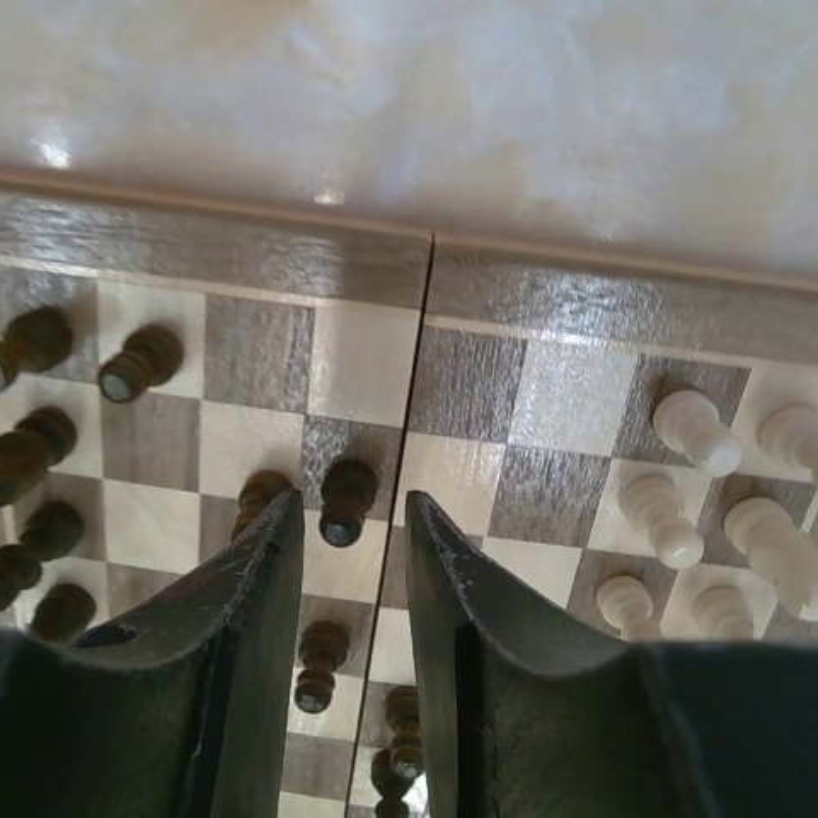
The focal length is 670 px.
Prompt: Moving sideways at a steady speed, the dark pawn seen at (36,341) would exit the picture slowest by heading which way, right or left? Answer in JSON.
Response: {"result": "right"}

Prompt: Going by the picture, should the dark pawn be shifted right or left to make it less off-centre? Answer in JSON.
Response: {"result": "right"}

